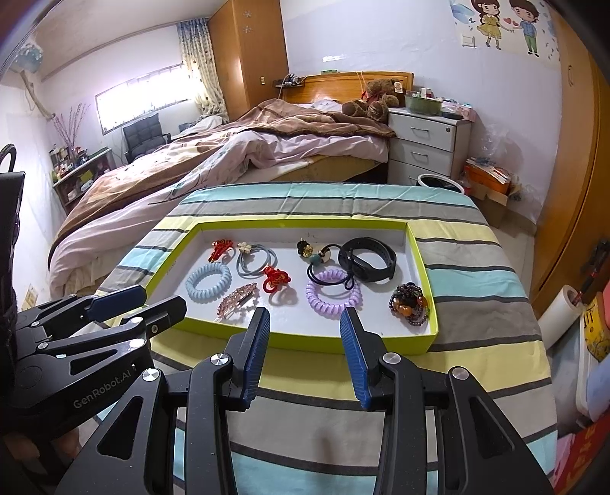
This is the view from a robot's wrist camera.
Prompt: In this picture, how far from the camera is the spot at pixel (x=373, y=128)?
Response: 109.7 cm

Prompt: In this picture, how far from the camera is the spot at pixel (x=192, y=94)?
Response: 214.7 cm

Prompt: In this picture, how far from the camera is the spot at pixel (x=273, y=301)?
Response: 22.8 cm

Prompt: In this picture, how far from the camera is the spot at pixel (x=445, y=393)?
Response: 6.0 cm

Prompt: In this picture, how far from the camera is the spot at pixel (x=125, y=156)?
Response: 182.1 cm

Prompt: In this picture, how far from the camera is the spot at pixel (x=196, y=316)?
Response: 21.9 cm

